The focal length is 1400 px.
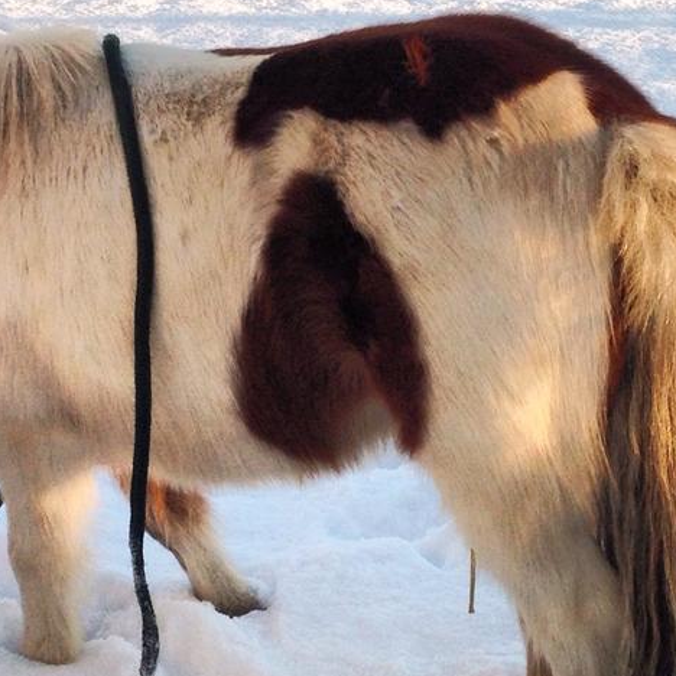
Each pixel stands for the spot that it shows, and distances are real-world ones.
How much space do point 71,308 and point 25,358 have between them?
15 cm

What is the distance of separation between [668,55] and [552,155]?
4.03 meters

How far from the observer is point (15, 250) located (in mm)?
2154

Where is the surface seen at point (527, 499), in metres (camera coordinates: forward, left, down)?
(2.00, -0.26, 0.22)

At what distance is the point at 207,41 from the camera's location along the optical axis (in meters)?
5.77

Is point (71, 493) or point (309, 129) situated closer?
point (309, 129)

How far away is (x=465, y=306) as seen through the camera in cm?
191

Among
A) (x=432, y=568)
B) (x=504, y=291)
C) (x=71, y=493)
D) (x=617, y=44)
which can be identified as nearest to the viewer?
(x=504, y=291)

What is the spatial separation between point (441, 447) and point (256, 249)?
373mm

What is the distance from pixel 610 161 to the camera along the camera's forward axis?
1.88 m

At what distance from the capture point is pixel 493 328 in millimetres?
1910

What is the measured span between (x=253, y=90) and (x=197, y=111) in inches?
3.7

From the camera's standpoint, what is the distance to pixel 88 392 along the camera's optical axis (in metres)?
2.22

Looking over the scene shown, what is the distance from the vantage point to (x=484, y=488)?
199cm

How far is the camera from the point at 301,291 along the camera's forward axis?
197 cm

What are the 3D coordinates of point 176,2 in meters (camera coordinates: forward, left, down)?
(6.27, 0.73, -1.54)

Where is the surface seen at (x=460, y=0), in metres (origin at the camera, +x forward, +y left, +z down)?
(6.22, -0.55, -1.51)

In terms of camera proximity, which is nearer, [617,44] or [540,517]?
[540,517]

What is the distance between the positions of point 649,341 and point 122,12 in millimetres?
4665

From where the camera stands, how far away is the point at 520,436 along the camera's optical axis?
195 cm

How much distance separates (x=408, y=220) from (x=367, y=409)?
12.8 inches

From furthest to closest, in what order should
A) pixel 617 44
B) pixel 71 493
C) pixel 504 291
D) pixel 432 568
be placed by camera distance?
pixel 617 44, pixel 432 568, pixel 71 493, pixel 504 291
